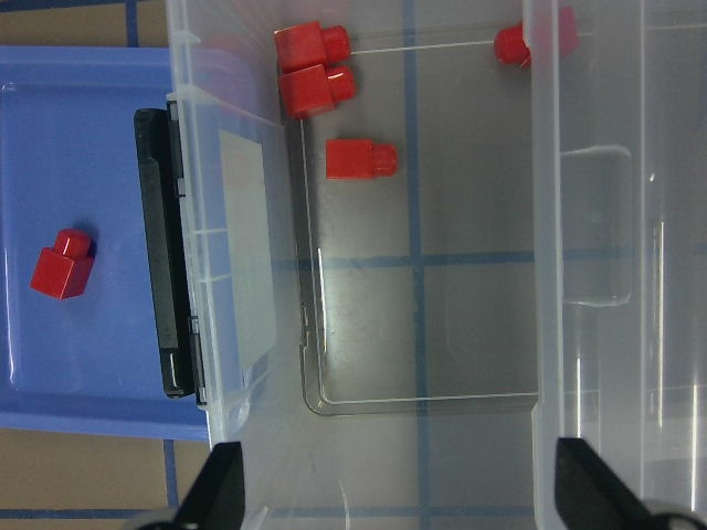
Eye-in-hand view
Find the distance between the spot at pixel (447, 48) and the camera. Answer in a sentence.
The depth is 42.8 cm.
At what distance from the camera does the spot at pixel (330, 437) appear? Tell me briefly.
Looks like 47.2 cm.
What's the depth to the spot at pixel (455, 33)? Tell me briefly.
About 42.6 cm.
